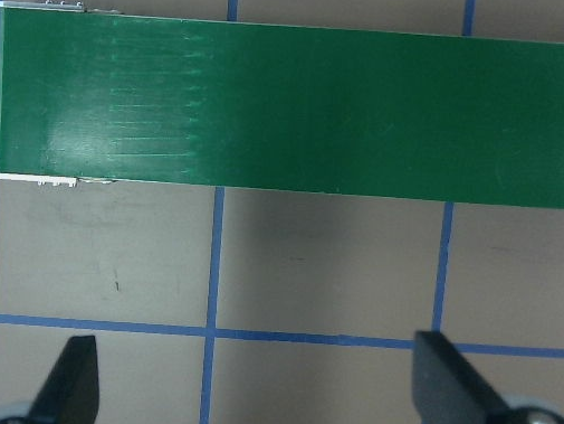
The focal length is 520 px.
Q1. How far is it, along the gripper's heading, from the fingertips to the green conveyor belt at pixel (290,107)?
A: 25.9 in
B: 12.4 in
C: 6.0 in
D: 54.1 in
A1. B: 12.4 in

Q2. left/right distance from the fingertips to the green conveyor belt at pixel (290,107)
A: left 2.4 in
B: right 2.4 in
A2. B: right 2.4 in

